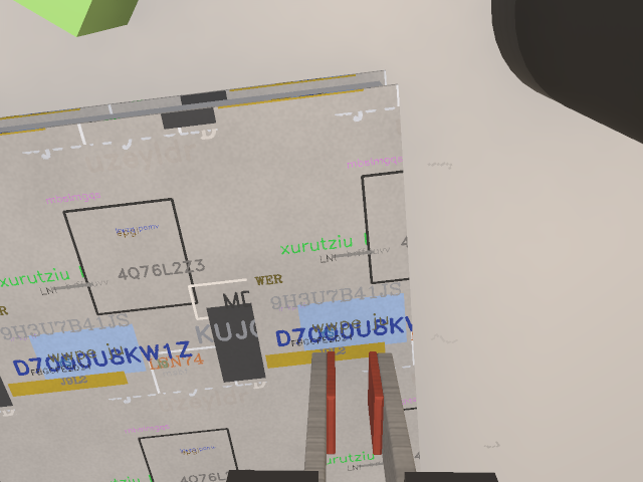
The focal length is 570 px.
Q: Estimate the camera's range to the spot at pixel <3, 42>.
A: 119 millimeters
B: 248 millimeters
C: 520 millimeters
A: A: 119 millimeters
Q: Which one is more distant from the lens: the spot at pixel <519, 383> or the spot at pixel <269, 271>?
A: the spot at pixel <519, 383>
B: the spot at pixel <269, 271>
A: A: the spot at pixel <519, 383>
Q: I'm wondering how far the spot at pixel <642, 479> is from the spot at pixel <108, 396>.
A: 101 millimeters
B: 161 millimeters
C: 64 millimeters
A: B: 161 millimeters
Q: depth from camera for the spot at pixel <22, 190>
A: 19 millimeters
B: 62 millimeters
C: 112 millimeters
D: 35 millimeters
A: C: 112 millimeters
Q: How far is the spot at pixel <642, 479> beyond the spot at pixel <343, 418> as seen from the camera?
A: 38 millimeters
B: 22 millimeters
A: A: 38 millimeters
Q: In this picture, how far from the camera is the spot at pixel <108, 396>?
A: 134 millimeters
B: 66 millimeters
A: A: 134 millimeters
